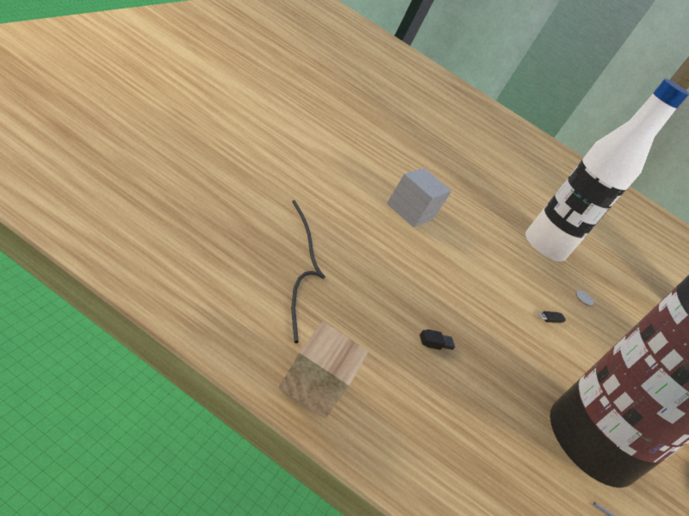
Q: What's the camera's distance to the bottle located at (602, 176) in cm?
A: 69.4 cm
Q: What's the camera's distance to the cube located at (418, 197) in cm?
A: 66.4 cm
Q: What's the camera's distance to the plug located at (552, 316) in cm?
A: 65.1 cm
Q: What's the camera's distance to the surface at (581, 208) in cm?
A: 71.8 cm
Q: What's the camera's distance to the surface at (423, 161) in cm?
A: 81.4 cm
